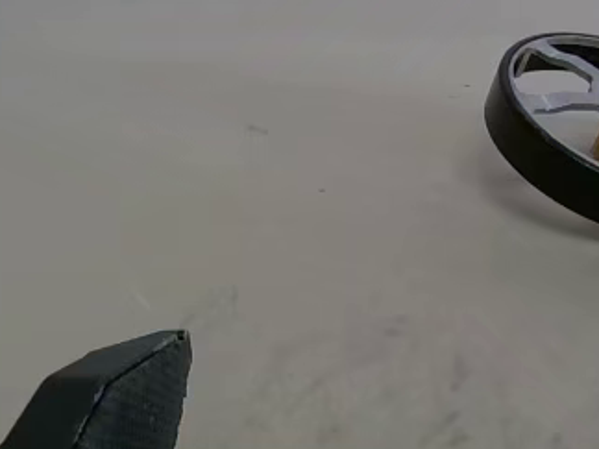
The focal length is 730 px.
Depth reading at the point at (496, 128)? Measure in m.
0.213
Find the distance between the point at (496, 128) and the point at (518, 233). Measure in m.
0.035
distance from camera to the point at (522, 185)? Measure in m.
0.222
Of the point at (224, 318) and the point at (52, 401), which has the smaller depth?
point at (52, 401)
